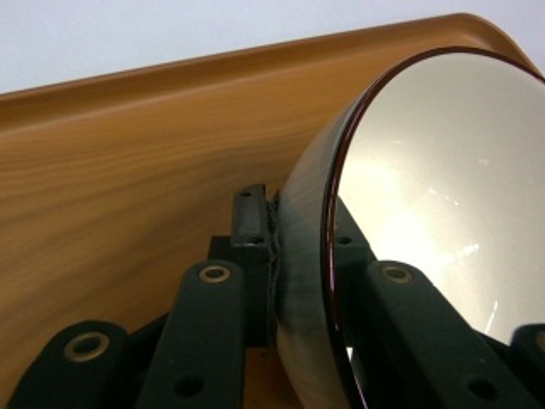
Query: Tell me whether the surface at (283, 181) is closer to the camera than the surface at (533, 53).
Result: Yes
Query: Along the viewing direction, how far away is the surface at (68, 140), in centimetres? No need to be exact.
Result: About 13 cm
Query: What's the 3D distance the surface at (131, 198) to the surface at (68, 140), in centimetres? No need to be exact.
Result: About 3 cm
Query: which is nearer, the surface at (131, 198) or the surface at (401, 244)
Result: The surface at (131, 198)
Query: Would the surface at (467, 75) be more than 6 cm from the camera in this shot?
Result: Yes
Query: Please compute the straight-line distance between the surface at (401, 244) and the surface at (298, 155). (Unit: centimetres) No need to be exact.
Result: About 6 cm
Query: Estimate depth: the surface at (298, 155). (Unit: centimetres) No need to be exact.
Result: About 17 cm
